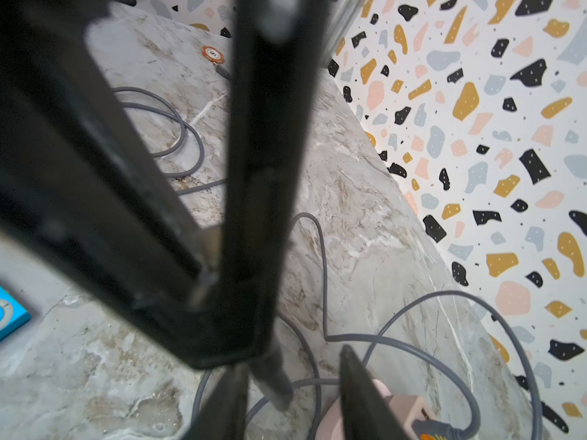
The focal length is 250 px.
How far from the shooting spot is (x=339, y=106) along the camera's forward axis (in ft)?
2.004

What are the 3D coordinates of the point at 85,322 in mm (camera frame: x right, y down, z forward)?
(-163, 75, 195)

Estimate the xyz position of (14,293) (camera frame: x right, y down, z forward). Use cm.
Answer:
(-20.6, 5.1, 18.4)

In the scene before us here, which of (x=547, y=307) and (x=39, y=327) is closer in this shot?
(x=39, y=327)

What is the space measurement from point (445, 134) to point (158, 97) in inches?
20.76

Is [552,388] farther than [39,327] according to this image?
Yes

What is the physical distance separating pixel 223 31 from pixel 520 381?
90.1 centimetres

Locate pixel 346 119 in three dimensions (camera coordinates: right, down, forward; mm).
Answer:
(127, -225, 593)

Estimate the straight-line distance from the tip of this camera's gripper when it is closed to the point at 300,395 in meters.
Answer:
0.188

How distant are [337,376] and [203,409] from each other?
249 mm

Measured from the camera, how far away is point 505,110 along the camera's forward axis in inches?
17.01

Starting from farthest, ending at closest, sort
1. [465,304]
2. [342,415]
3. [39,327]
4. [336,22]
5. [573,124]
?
[336,22] → [465,304] → [573,124] → [39,327] → [342,415]

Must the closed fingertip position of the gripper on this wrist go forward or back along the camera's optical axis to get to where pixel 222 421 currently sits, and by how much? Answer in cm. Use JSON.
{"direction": "back", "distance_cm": 3.3}

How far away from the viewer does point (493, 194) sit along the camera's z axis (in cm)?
46.1

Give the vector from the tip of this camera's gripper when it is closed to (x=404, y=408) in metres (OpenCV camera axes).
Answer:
(0.099, 0.109, 0.128)

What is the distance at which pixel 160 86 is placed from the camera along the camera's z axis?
35.1cm

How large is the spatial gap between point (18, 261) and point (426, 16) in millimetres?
719

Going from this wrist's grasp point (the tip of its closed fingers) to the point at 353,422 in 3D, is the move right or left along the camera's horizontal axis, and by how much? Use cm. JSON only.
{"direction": "right", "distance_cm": 1.7}

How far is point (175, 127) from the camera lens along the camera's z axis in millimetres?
330

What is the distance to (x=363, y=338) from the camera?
316 mm

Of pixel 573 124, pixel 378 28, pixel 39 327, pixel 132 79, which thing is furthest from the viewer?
pixel 378 28

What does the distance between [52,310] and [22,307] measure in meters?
0.018

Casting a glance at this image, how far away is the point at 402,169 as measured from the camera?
588 mm

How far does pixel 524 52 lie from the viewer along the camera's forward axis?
40.4 cm

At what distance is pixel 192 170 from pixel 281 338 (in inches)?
8.34

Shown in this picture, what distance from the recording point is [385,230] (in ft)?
1.500
